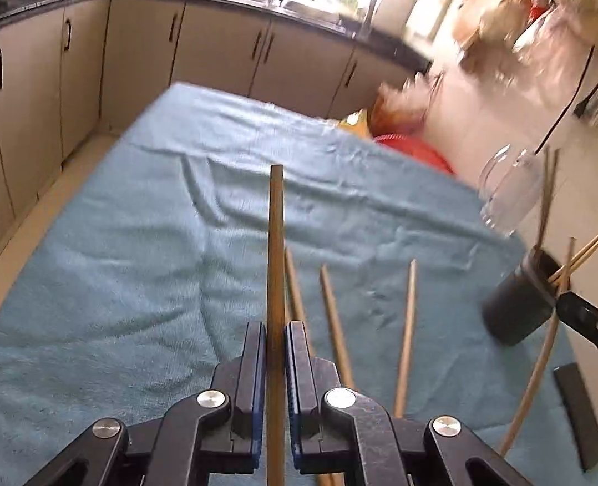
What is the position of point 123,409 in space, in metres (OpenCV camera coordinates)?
(-0.107, 0.104, 0.173)

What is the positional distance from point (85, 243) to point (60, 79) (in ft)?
3.839

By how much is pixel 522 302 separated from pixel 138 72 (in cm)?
161.6

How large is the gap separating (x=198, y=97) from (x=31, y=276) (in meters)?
0.394

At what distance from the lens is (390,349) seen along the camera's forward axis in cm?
28.7

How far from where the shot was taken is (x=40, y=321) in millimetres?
183

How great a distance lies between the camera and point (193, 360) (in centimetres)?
21.8

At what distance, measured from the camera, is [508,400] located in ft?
0.947

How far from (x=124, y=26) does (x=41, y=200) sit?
83.0 centimetres

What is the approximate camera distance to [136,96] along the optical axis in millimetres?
1379

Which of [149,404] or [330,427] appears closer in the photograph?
[330,427]

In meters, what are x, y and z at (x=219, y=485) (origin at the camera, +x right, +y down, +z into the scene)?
(-0.045, 0.146, 0.163)

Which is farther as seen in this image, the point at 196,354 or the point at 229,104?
the point at 229,104

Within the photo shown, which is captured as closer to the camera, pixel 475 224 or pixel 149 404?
pixel 149 404

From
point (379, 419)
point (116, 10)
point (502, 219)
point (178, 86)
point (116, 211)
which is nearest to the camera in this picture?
point (379, 419)

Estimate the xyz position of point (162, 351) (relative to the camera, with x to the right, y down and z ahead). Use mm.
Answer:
(-93, 75, 213)

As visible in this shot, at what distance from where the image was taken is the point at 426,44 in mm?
1345

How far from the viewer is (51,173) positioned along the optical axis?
3.668 ft

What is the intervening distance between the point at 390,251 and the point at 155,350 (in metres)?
0.278

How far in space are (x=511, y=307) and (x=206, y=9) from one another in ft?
4.729

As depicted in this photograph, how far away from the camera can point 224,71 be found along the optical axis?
1.328m

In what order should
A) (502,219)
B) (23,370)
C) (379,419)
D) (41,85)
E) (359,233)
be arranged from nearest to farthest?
1. (379,419)
2. (23,370)
3. (359,233)
4. (502,219)
5. (41,85)

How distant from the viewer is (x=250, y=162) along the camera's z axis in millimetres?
409
